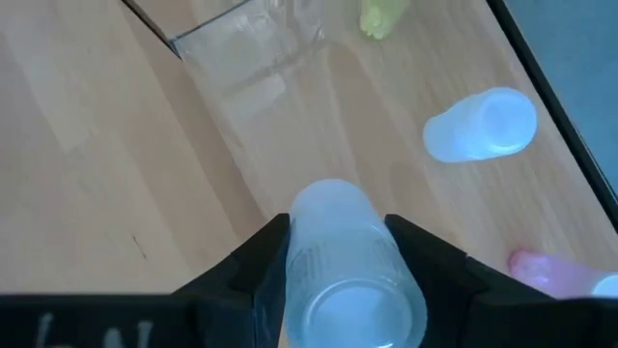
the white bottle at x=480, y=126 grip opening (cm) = 3.2
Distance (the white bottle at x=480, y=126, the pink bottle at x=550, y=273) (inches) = 3.6
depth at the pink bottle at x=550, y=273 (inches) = 6.5
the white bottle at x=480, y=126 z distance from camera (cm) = 14.4
